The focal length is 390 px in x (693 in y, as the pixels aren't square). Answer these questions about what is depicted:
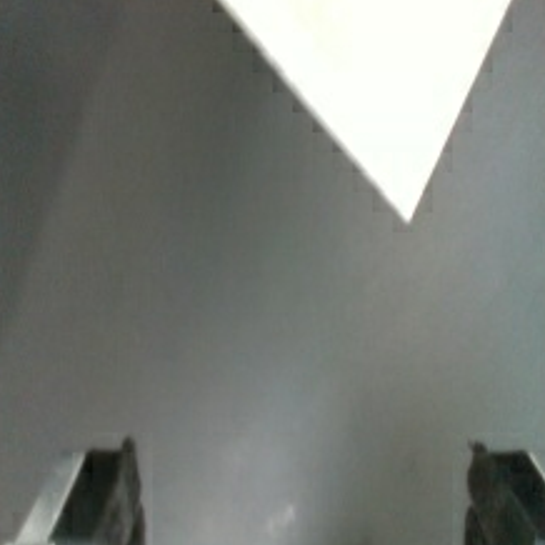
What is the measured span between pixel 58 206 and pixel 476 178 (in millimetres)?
144

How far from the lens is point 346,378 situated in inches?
6.28

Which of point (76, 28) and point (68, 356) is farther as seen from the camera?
point (68, 356)

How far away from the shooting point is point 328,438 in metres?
0.167

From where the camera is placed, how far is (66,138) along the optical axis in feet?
0.403

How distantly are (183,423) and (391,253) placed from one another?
88 mm

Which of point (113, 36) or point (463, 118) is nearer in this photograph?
point (113, 36)

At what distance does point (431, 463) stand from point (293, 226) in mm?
94

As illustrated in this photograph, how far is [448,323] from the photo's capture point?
6.25 inches

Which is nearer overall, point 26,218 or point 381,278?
point 26,218

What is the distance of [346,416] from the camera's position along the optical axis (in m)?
0.165

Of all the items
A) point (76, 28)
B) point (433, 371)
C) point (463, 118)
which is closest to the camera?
point (76, 28)

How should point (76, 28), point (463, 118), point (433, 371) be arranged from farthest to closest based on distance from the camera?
point (433, 371), point (463, 118), point (76, 28)

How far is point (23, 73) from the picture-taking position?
117 millimetres

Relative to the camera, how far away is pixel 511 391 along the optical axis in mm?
172

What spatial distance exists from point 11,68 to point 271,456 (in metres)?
0.118

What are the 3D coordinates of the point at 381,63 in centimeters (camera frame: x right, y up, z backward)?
(3.5, 3.7, -12.5)

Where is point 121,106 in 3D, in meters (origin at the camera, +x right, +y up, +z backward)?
(-0.047, 0.029, -0.122)

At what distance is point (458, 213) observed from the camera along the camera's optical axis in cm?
14.6

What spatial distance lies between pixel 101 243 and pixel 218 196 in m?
0.040

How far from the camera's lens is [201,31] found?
12.0 centimetres

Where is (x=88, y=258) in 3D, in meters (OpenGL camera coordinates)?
(-0.062, 0.003, -0.133)

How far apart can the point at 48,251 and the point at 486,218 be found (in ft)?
0.509
